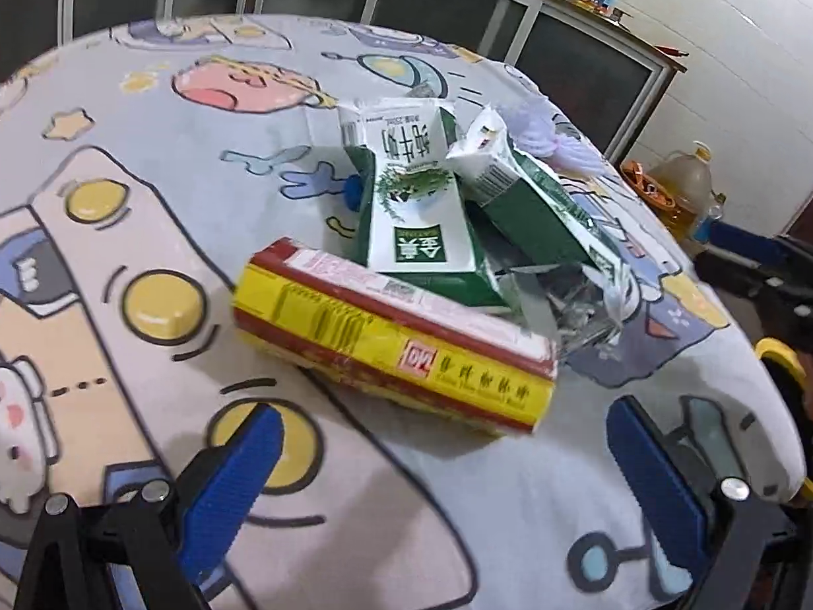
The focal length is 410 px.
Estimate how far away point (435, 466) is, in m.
0.15
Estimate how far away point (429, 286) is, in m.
0.20
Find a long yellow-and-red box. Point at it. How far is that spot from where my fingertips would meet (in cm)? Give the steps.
Where the fingertips would meet: pixel (444, 397), depth ≈ 13.1 cm
Long yellow-and-red box: pixel (384, 335), depth ≈ 13.5 cm
Forward = object depth − fingertip depth = 13.5 − 13.1 = 0.4 cm
Right of the fingertips ≈ -2.0 cm
Down from the fingertips ≈ -2.0 cm
Total distance = √(forward² + right² + down²) = √(0.4² + (-2.0)² + (-2.0)²) = 2.9 cm
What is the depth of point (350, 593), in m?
0.11
